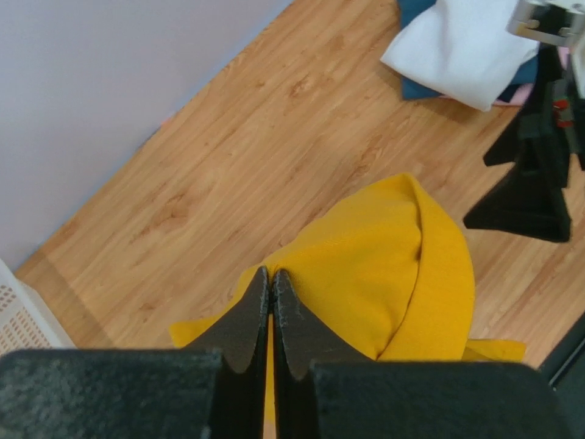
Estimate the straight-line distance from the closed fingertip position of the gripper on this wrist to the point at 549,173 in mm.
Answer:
219

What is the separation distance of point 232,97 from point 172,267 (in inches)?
13.08

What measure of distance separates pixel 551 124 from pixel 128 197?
64.1 cm

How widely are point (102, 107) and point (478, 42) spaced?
579mm

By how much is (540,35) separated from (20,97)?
0.589 meters

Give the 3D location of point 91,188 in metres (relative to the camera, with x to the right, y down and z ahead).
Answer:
(-0.372, -0.058, 0.710)

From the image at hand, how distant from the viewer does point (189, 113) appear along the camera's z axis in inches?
29.14

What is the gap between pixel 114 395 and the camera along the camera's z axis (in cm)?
3.0

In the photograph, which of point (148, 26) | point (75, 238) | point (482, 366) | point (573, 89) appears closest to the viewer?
point (482, 366)

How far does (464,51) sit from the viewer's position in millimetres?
586

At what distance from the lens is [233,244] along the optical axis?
64.3cm

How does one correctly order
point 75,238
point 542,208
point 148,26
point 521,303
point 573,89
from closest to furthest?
point 573,89, point 542,208, point 521,303, point 148,26, point 75,238

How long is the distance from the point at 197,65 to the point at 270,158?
8.85 inches

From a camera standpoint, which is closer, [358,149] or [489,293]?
[489,293]

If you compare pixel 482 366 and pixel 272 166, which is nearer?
pixel 482 366

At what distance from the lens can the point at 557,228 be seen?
0.975ft

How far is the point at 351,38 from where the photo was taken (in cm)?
73.8

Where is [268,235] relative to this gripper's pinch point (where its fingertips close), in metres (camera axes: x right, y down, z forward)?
(-0.032, 0.006, 0.490)

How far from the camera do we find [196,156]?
2.324 feet

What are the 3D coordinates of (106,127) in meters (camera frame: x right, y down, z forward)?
(-0.314, -0.156, 0.653)

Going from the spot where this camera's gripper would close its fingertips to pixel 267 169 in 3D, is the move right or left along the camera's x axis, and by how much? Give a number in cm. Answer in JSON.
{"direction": "left", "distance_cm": 3.5}

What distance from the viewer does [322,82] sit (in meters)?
0.717

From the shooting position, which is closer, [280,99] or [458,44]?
[458,44]

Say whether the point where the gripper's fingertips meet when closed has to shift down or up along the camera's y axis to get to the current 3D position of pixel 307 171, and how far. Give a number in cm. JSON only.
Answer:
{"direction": "up", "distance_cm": 10.0}

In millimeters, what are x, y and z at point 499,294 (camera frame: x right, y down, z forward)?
(287, 104, 561)

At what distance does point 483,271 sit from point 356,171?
0.241 m

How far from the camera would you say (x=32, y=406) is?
0.029 meters
